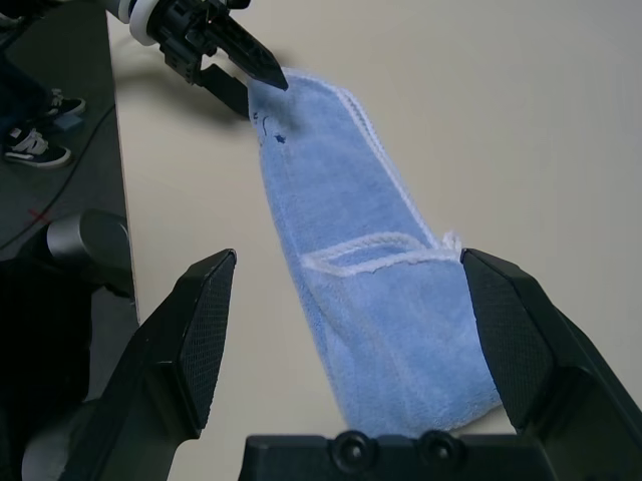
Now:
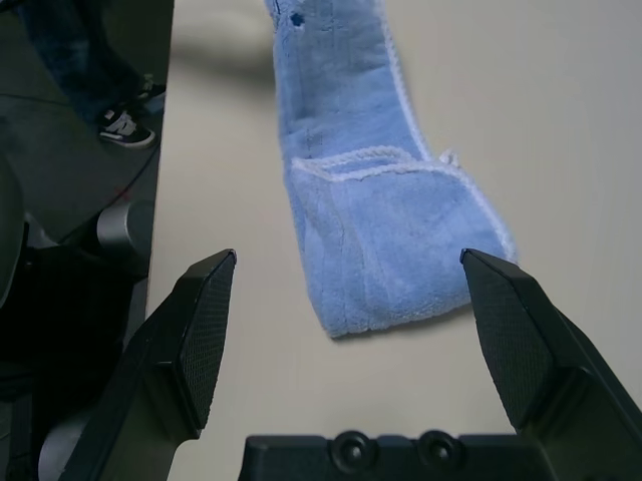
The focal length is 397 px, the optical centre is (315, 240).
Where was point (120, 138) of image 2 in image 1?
[31, 158]
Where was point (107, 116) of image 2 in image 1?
[14, 135]
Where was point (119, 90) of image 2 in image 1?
[25, 107]
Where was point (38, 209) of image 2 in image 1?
out of view
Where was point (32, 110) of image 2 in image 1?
out of view
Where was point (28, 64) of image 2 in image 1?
out of view
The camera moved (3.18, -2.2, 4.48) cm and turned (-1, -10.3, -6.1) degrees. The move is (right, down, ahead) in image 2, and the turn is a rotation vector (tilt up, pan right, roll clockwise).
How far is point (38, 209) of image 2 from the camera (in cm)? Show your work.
Same point in image 1: out of view, so can't triangulate
Depth by eye ≈ 134.6 cm
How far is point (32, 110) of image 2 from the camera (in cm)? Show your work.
Same point in image 1: out of view, so can't triangulate
Depth by eye ≈ 160.3 cm
